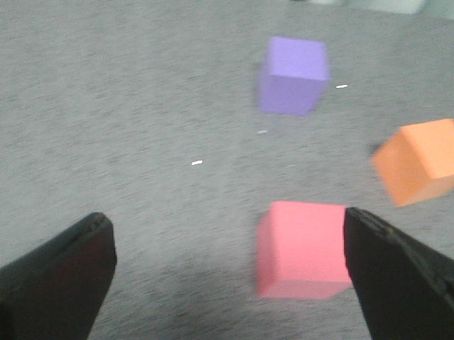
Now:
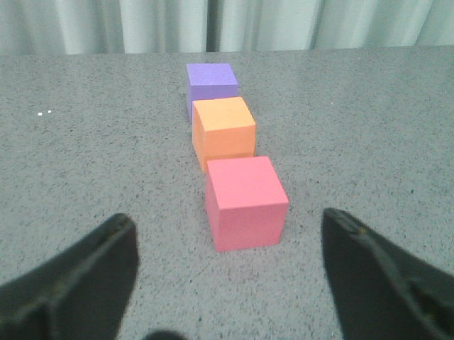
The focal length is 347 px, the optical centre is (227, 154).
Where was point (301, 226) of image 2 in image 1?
hidden
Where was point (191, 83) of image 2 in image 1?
[273, 71]
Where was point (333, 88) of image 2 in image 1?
[435, 85]
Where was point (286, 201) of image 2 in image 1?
hidden
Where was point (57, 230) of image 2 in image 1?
hidden
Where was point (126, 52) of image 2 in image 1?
out of view
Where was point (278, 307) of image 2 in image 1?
out of view
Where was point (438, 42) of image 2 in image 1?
out of view
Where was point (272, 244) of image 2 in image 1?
[320, 299]
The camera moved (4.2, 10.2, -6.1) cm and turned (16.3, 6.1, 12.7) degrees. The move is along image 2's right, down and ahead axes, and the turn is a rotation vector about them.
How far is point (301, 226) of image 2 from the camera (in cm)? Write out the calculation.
In image 1: hidden, so can't triangulate
Depth ≈ 34.6 cm
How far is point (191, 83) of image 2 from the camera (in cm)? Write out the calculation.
In image 1: (273, 71)
Lens distortion: small
With the camera's turn undone = (273, 71) rotated by (-16.3, -6.1, -12.7) degrees = (227, 167)
Shift in y = 167 - 83 = 84 px
Pixels from centre = 167 - 154 = 13 px
Depth = (focal length * move down - pixels from centre * move ahead) / shift = (347 * 10.2 - 13 * (-6.1)) / 84 = (3539.4 - (-79.3)) / 84 = 3618.7 / 84 = 43.1 cm
